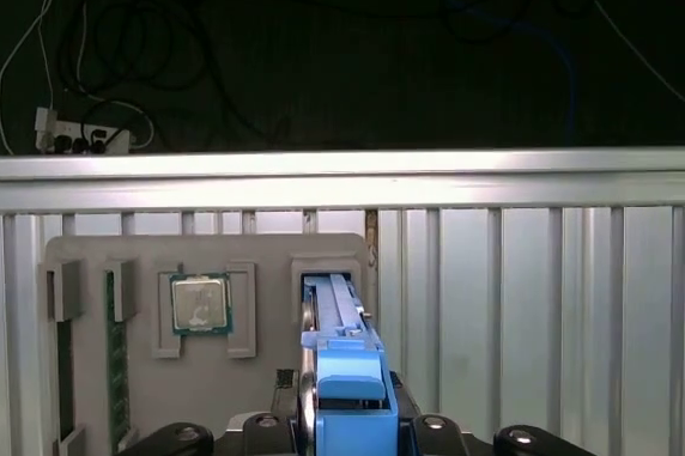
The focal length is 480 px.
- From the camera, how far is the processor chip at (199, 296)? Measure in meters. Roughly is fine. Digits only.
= 0.29
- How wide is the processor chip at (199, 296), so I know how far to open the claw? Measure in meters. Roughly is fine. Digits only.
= 0.03
